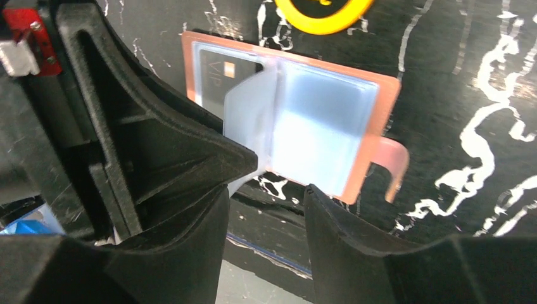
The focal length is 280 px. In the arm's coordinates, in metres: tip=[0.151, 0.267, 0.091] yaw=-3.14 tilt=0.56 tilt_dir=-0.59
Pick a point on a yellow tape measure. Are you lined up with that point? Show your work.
Yellow tape measure: at (325, 25)
Where the gripper would land: (308, 134)
Offset right in the picture ≈ 0.008 m
Offset up in the picture ≈ 0.075 m
Picture right, in the arm's axes = (cos(yaw), sin(yaw)) = (cos(-3.14), sin(-3.14)) = (-1.000, -0.002)
Picture up, in the arm's axes = (-sin(yaw), cos(yaw)) = (0.002, -1.000)
Move = offset right · picture right + offset up · picture up = 0.008 · (-1.000, -0.002) + 0.075 · (0.002, -1.000) = (-0.008, -0.075) m
New position = tip + move = (0.151, 0.267) + (-0.008, -0.075) = (0.143, 0.192) m
Distance to move = √((-0.008)² + (-0.075)²) = 0.075 m
Lined up (within 0.02 m)? 0.075 ≥ 0.02, so no
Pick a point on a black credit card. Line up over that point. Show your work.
Black credit card: at (226, 69)
Where the gripper would land: (308, 134)
Offset right in the picture ≈ -0.069 m
Offset up in the picture ≈ 0.038 m
Picture right, in the arm's axes = (cos(yaw), sin(yaw)) = (cos(-3.14), sin(-3.14)) = (-1.000, -0.002)
Picture up, in the arm's axes = (-sin(yaw), cos(yaw)) = (0.002, -1.000)
Move = offset right · picture right + offset up · picture up = -0.069 · (-1.000, -0.002) + 0.038 · (0.002, -1.000) = (0.069, -0.038) m
New position = tip + move = (0.151, 0.267) + (0.069, -0.038) = (0.220, 0.229) m
Distance to move = √(0.069² + (-0.038)²) = 0.079 m
Lined up before the move (within 0.02 m)? 0.079 ≥ 0.02, so no
